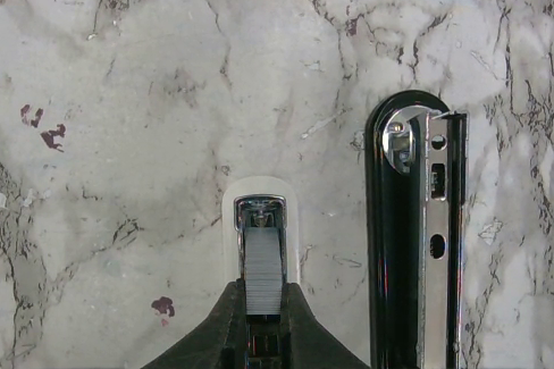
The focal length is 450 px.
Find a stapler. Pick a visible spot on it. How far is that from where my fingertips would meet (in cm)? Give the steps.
Where the fingertips would meet: pixel (269, 294), depth ≈ 14.9 cm
Stapler: pixel (420, 256), depth ≈ 16.2 cm
Ahead = object depth − fingertip depth = 16.2 − 14.9 = 1.3 cm
Right of the fingertips ≈ 5.4 cm
Down from the fingertips ≈ -1.2 cm
Straight-line distance = √(ahead² + right² + down²) = √(1.3² + 5.4² + (-1.2)²) = 5.7 cm
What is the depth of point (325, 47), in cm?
18.0
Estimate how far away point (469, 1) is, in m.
0.18
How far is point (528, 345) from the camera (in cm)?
19.6
